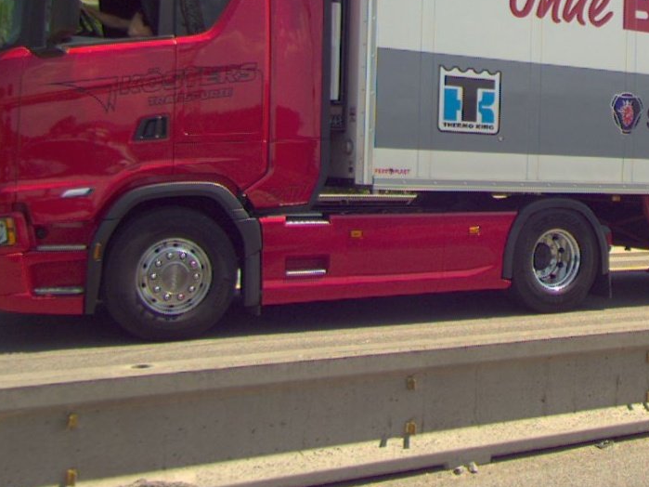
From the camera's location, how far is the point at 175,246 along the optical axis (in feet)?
25.8

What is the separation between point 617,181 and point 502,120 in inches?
61.8

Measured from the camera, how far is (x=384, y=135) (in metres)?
8.27

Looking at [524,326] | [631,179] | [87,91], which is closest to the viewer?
[87,91]

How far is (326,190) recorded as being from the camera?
8182 millimetres

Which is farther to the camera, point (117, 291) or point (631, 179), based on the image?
point (631, 179)

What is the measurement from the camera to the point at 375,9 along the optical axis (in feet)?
26.7

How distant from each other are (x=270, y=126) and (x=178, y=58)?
0.91 m

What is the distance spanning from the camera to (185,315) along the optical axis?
7.73 meters

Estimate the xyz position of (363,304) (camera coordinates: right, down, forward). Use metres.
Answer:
(0.40, 0.56, 8.98)

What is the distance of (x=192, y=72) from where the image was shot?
25.1 feet

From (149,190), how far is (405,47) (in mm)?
2527

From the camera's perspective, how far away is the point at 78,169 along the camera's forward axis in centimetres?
751

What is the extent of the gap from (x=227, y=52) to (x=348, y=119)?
1.32 m

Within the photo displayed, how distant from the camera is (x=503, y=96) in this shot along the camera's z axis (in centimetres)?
863

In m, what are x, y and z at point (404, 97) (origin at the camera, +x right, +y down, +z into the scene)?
(0.72, -1.28, 8.28)

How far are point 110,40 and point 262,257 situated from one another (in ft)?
6.93

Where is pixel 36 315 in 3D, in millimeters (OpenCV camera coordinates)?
(-2468, 581, 8685)

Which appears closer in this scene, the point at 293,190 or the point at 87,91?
the point at 87,91

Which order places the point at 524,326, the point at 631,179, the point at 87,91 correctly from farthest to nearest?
the point at 631,179 > the point at 524,326 > the point at 87,91

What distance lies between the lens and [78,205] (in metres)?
7.51

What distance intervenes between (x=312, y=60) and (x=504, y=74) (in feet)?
6.41

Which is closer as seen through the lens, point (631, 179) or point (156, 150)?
point (156, 150)
